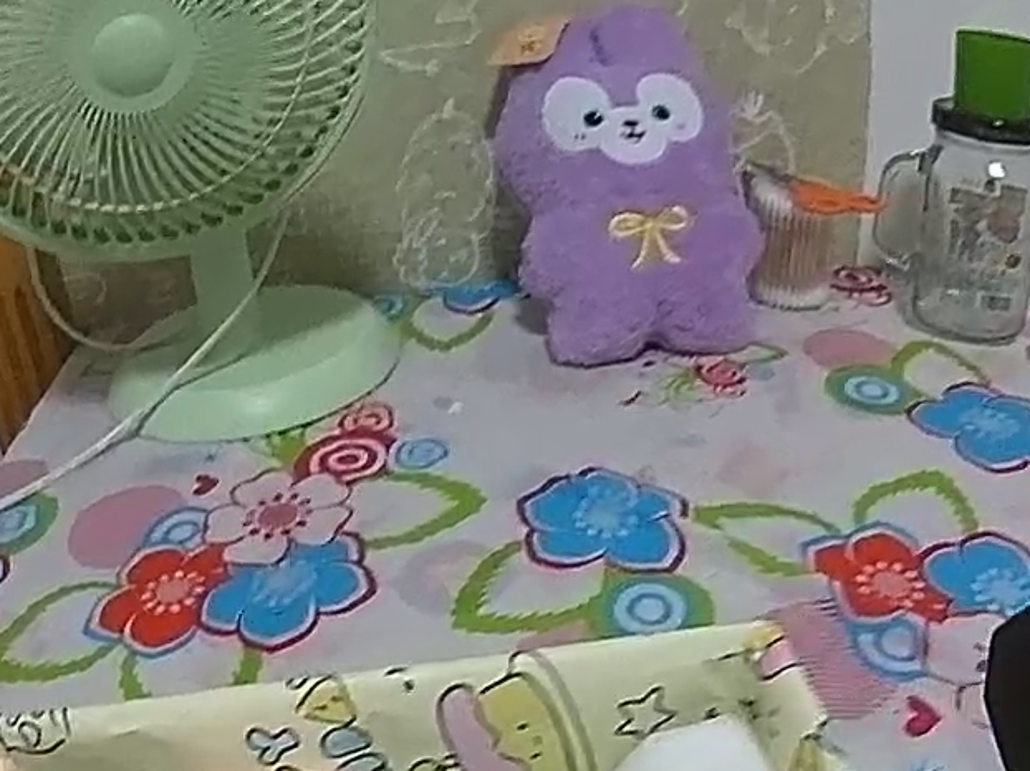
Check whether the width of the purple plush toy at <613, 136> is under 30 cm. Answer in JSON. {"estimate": true}
